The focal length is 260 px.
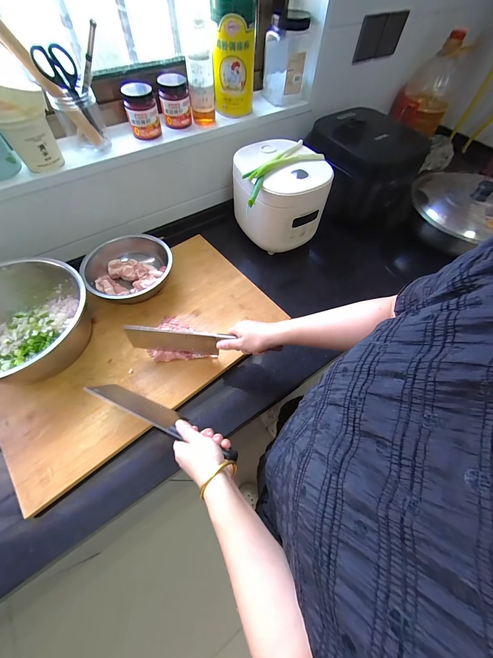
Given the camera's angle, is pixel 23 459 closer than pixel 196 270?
Yes

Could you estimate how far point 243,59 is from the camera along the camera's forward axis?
0.594 meters

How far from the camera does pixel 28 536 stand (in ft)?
1.352

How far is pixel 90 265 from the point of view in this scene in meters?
0.632

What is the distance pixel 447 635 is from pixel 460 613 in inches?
0.46

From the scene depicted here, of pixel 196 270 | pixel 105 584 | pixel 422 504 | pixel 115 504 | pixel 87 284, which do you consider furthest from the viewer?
pixel 105 584

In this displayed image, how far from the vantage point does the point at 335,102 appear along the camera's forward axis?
0.849 metres

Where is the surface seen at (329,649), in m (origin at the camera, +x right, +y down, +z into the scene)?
(0.052, 0.199, 0.159)

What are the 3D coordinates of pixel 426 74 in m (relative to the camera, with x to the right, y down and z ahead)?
(0.577, -0.813, 0.817)

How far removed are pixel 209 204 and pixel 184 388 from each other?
22.39 inches

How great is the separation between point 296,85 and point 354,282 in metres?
0.597

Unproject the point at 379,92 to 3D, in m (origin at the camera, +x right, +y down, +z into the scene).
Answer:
(0.497, -0.885, 0.957)

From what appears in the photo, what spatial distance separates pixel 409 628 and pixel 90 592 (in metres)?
1.556

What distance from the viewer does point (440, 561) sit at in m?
0.128

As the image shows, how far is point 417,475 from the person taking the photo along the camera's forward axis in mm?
162

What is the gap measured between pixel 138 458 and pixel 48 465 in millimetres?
148

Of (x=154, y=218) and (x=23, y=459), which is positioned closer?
(x=23, y=459)

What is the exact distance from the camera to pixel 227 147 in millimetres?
664

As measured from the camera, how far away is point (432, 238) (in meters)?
0.771

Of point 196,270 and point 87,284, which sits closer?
point 87,284

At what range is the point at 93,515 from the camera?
42.2 cm

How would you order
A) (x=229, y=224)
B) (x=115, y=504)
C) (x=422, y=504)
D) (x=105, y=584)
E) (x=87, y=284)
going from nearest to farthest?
1. (x=422, y=504)
2. (x=115, y=504)
3. (x=87, y=284)
4. (x=229, y=224)
5. (x=105, y=584)

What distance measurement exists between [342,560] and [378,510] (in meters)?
0.041
